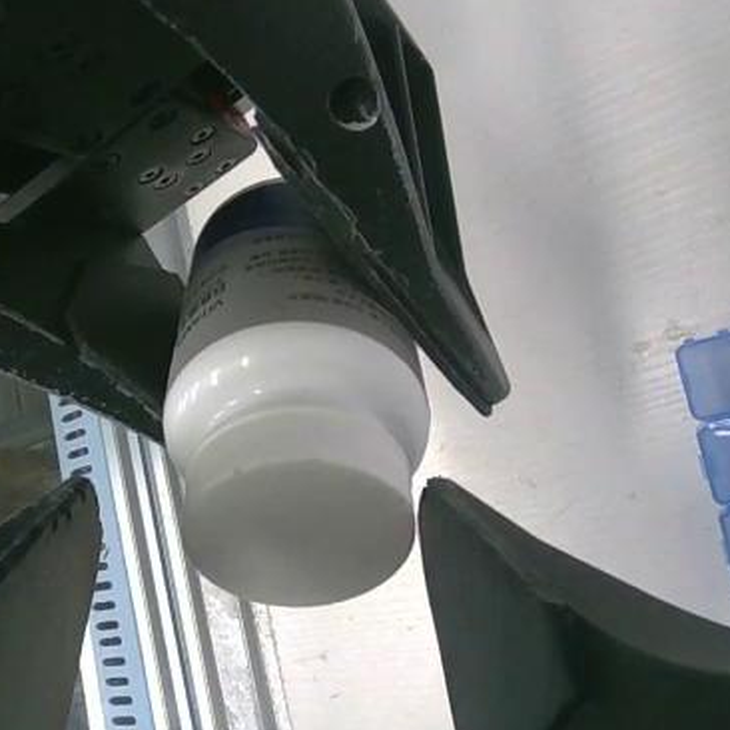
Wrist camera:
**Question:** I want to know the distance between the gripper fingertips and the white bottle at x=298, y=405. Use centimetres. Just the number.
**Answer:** 3.0

